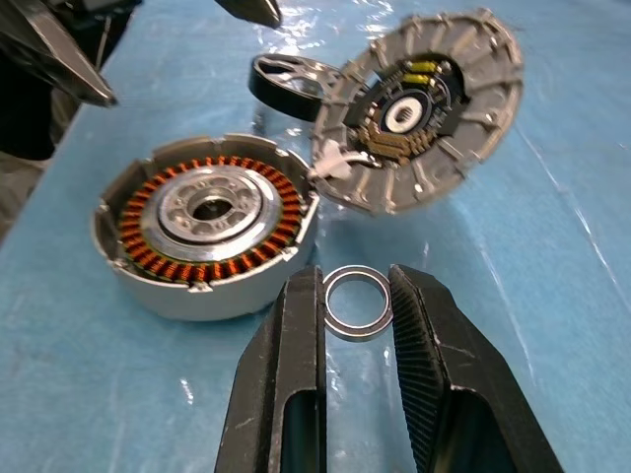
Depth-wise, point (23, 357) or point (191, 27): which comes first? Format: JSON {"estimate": "point (23, 357)"}
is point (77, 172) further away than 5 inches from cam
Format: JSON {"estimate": true}
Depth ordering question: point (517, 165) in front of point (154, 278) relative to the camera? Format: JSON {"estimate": false}
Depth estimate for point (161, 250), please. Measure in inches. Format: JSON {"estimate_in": 6.0}
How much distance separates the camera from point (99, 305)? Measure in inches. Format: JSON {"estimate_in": 6.7}
